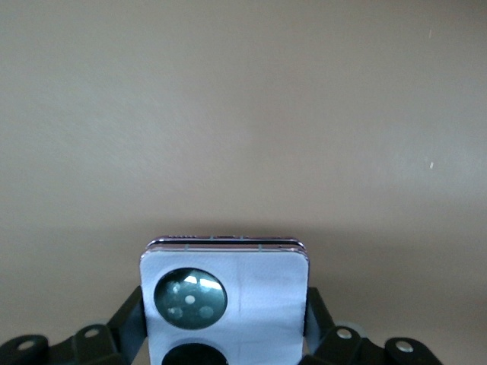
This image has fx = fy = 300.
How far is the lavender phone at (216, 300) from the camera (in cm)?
13.6
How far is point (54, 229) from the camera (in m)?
0.24
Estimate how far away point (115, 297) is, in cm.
24.9
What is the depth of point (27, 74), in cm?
23.3
